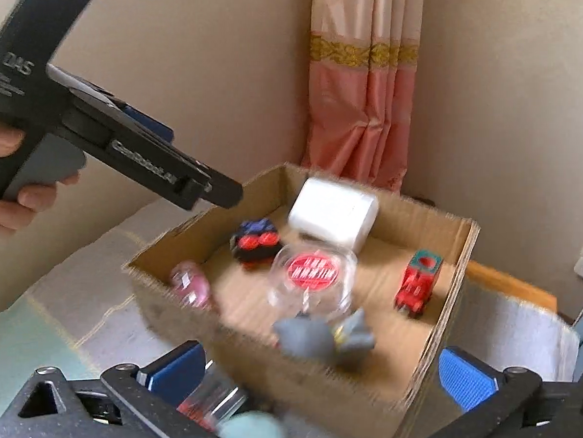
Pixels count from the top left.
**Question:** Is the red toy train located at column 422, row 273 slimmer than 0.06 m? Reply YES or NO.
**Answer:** YES

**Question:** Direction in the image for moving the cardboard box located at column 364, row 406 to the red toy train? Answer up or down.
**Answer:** up

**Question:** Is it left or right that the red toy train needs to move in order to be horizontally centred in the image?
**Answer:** left

